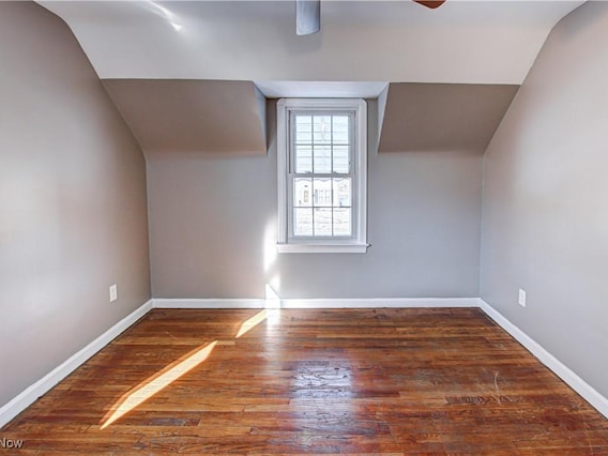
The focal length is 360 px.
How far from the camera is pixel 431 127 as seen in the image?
3147 millimetres

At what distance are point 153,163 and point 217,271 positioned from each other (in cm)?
121

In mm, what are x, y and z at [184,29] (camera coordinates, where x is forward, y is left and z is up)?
(2341, 780, 1299)

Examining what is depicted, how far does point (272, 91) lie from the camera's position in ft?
10.2

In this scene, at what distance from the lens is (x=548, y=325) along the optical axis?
2.41 meters

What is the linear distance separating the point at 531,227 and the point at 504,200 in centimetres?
47

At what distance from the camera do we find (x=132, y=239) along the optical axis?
3205mm

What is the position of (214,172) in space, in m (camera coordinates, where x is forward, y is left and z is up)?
(3.47, 0.87, 0.53)

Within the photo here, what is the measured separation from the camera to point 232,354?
8.53 feet

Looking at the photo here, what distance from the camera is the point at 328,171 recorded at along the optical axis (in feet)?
11.6

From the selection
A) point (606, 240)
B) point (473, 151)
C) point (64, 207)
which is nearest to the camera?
point (606, 240)

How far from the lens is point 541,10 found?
214 cm

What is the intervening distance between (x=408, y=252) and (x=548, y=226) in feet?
4.27

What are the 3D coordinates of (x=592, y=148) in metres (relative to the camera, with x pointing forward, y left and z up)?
(1.98, -1.61, 0.45)

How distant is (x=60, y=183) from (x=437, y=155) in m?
3.05

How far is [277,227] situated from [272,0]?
1.94 meters

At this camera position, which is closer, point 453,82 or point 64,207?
point 64,207

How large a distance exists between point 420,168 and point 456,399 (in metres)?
2.12

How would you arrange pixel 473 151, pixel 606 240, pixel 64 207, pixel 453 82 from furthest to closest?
pixel 473 151 → pixel 453 82 → pixel 64 207 → pixel 606 240

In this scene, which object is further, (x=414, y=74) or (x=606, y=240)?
(x=414, y=74)

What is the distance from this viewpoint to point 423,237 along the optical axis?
11.5ft

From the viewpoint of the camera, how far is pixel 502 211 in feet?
10.1

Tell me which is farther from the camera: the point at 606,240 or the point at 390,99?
the point at 390,99
